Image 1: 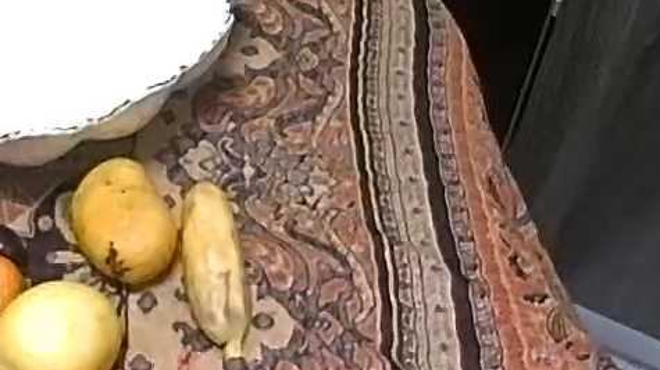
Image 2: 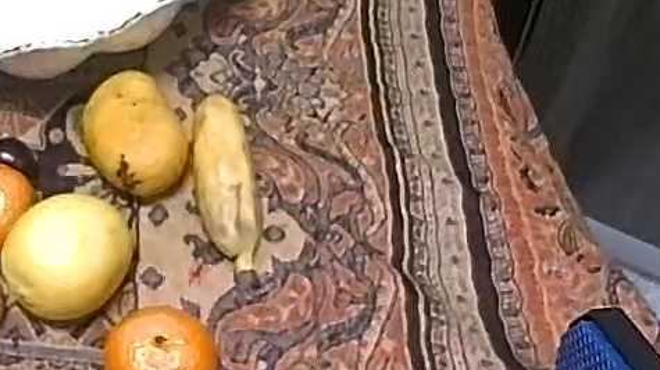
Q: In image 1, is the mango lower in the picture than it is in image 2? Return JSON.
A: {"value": "yes"}
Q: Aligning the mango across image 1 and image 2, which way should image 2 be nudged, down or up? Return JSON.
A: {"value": "down"}
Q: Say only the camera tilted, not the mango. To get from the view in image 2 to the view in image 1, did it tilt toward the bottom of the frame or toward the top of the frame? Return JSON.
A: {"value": "toward the top of the frame"}
